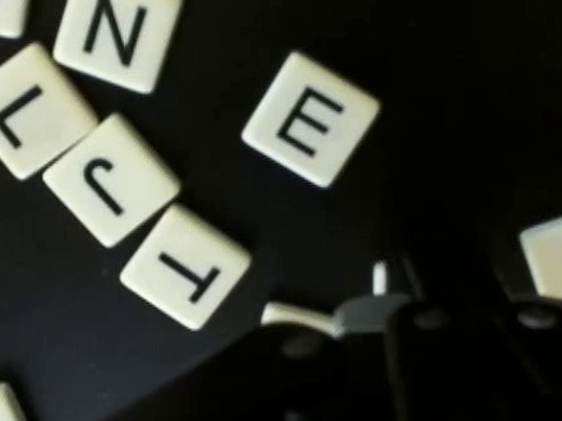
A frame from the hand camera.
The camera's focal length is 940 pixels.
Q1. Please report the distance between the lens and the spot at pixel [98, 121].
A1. 0.172 m, roughly.

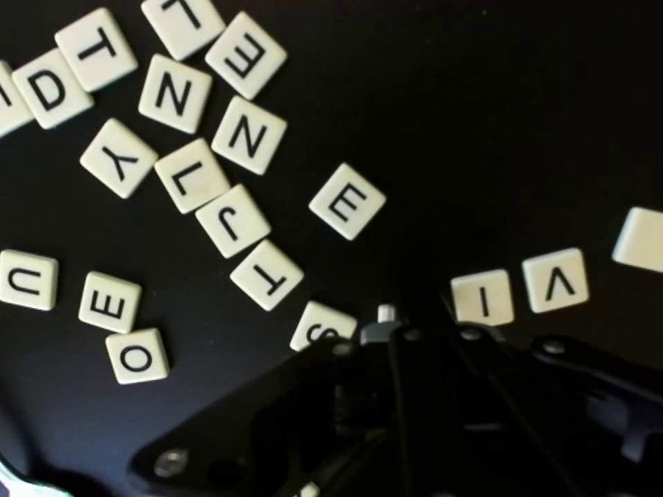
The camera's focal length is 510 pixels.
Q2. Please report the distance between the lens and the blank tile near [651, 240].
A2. 0.168 m, roughly.

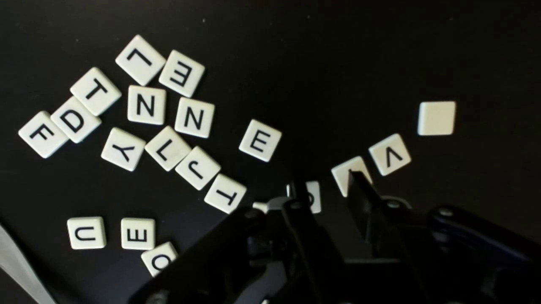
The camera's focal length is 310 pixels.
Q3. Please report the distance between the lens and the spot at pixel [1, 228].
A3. 0.178 m, roughly.

